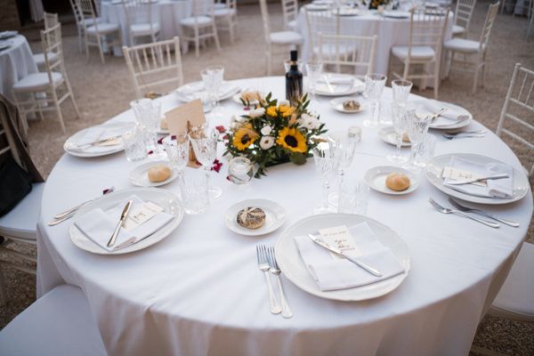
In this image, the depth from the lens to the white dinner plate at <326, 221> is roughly 137 cm.
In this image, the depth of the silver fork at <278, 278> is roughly 123 cm.
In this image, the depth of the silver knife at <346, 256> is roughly 125 cm.
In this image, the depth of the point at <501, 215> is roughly 140 cm.
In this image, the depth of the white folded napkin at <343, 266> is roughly 122 cm.
